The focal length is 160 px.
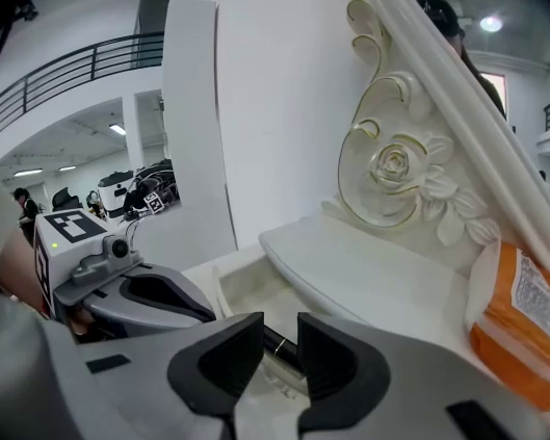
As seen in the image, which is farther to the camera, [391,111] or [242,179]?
[242,179]

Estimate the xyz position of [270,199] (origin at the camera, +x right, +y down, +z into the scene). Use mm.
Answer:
(-13, -62, 472)

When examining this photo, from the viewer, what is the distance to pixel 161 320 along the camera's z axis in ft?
0.266

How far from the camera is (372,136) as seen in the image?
0.159 metres

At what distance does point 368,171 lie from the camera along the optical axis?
0.169 meters

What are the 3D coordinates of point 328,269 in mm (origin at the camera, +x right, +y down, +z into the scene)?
(51, 48, 142)

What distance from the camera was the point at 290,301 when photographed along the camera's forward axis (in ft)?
0.646

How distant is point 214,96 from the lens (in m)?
0.648

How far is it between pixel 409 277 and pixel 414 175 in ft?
0.337

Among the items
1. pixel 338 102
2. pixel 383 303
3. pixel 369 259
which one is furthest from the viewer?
pixel 338 102

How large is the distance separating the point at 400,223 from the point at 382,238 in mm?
34

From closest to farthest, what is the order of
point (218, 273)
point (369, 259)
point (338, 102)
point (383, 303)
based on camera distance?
point (383, 303), point (369, 259), point (218, 273), point (338, 102)

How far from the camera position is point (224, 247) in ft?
2.999

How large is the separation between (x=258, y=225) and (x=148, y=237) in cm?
60.0

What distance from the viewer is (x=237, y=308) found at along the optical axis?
18.8cm

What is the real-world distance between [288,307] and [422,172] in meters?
0.222

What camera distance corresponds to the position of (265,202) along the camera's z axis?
0.506 metres

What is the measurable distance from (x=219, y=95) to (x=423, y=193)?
87.0cm

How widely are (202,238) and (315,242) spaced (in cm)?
80.2

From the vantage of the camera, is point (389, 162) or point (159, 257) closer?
point (389, 162)

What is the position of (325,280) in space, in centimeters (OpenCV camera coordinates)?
(4.5, 5.4, 13.0)

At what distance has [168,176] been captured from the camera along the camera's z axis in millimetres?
812

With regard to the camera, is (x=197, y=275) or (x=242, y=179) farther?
(x=242, y=179)
